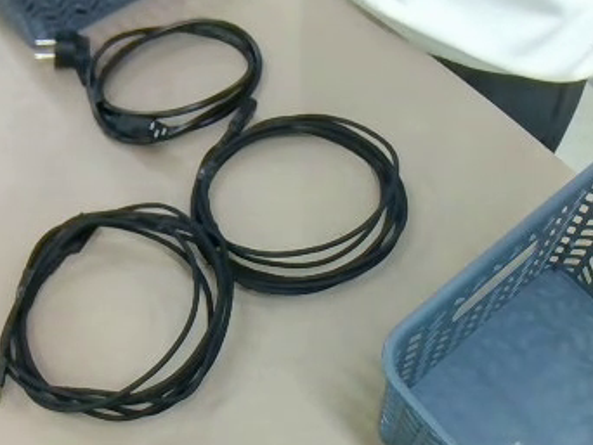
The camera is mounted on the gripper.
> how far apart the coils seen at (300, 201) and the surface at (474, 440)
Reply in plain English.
As the crow flies, the coils seen at (300, 201) to the surface at (474, 440) is 22.6 centimetres.
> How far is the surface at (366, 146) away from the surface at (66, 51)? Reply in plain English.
The actual distance between the surface at (366, 146) and the surface at (66, 51) is close to 30.1 centimetres.
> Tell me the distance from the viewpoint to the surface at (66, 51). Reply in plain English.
In this image, the depth of the surface at (66, 51) is roughly 56.6 centimetres.
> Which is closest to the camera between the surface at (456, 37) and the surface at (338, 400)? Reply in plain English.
Of the surface at (456, 37) and the surface at (338, 400), the lower depth value goes to the surface at (338, 400).
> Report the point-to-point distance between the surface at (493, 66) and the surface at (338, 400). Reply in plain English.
Straight-line distance, the surface at (493, 66) to the surface at (338, 400): 34.3 centimetres.
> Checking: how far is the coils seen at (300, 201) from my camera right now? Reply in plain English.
The range from the camera to the coils seen at (300, 201) is 49.8 centimetres.
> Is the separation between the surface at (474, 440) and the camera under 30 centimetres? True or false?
false
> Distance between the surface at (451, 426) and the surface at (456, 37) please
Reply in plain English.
The vector from the surface at (451, 426) to the surface at (456, 37) has a length of 35.6 centimetres.
